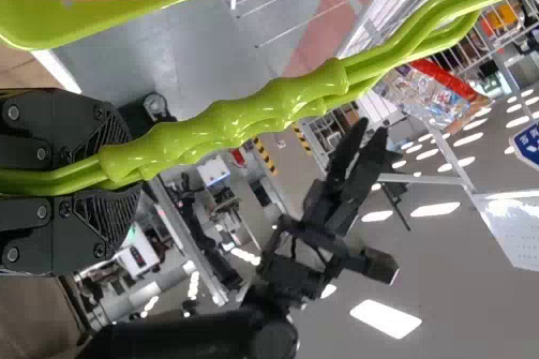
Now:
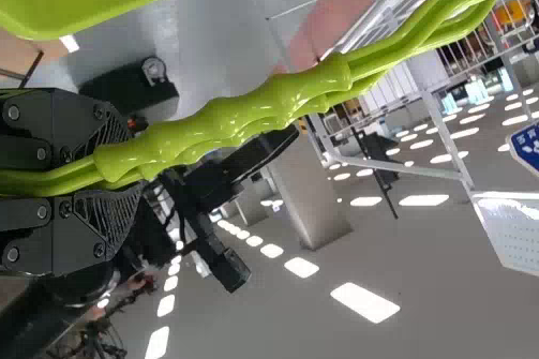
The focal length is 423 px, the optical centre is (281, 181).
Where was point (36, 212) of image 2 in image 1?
on the gripper
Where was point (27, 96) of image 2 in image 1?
on the gripper
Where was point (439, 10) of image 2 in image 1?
moved
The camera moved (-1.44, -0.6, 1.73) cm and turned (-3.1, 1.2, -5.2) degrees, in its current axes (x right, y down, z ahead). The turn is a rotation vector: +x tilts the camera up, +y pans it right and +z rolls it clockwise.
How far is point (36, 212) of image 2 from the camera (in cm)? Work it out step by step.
In image 1: it moves with the camera, so can't triangulate
Depth ~ 15.0 cm
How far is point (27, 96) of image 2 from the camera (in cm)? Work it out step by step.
In image 1: it moves with the camera, so can't triangulate
Depth ~ 15.9 cm
